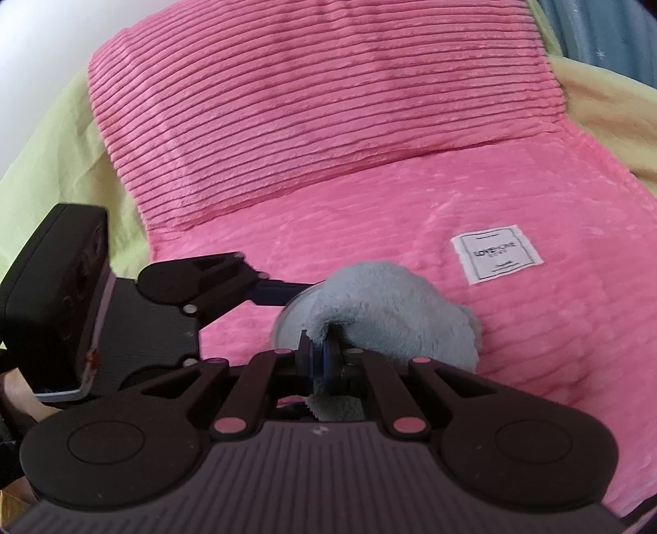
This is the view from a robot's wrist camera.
What's the camera's distance to pixel (534,197)? -> Depth: 29.2 cm.
Camera distance of pixel (449,31)? -> I'd estimate 34.4 cm.
pixel (298,189) further than 30 cm from cam -> Yes
Range to pixel (387,177)? -> About 42.4 cm from the camera.
Quick one: depth of pixel (232,110)? -> Its depth is about 40.8 cm.
